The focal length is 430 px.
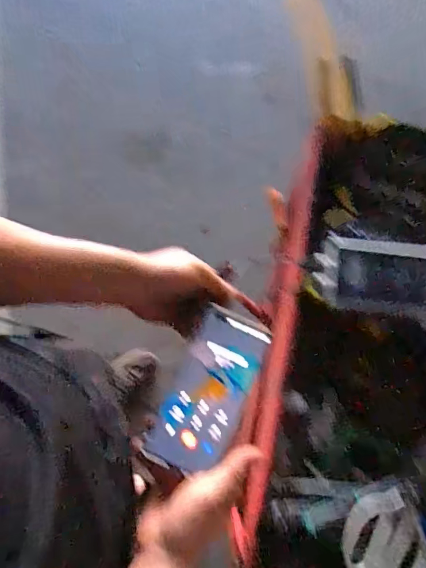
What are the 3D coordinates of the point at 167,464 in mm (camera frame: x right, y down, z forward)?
(-42, 176, 426)

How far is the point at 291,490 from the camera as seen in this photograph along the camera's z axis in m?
0.573

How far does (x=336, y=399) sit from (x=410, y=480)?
13.1 cm

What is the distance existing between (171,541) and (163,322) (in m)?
0.219

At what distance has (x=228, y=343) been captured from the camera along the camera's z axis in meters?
0.465

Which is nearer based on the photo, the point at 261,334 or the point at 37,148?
the point at 261,334

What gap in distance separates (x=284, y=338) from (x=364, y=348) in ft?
0.382

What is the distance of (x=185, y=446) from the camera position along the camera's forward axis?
1.415 feet

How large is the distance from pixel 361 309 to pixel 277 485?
26.5 centimetres

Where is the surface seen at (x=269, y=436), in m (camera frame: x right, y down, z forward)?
(0.080, 0.209, 0.598)

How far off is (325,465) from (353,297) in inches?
9.10

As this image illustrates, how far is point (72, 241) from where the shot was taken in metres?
0.452

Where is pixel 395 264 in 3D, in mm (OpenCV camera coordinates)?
(265, -26, 618)

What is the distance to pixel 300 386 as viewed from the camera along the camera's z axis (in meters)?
0.621

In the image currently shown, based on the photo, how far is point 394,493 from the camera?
1.853 feet

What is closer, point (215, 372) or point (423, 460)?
point (215, 372)

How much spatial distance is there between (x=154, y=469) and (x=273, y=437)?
224 mm

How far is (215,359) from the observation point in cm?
45.6

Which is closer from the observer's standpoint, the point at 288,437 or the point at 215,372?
the point at 215,372

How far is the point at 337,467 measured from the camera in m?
0.585

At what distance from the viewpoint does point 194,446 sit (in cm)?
43.3
